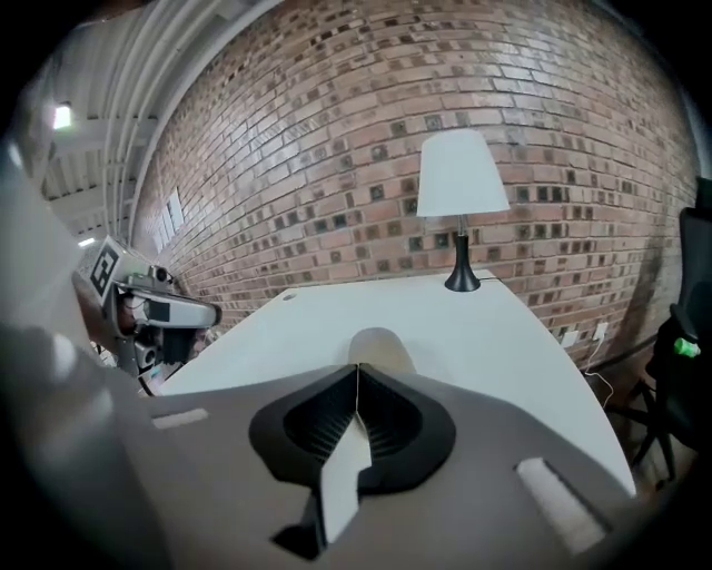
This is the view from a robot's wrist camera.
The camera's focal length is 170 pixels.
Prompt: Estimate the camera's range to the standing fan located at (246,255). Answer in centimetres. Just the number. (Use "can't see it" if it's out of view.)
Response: can't see it

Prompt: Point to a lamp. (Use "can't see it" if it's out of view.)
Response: (462,172)

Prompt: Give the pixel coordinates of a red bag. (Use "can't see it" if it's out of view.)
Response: can't see it

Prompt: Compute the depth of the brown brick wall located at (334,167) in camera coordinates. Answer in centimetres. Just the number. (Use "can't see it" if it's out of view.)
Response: 49.4

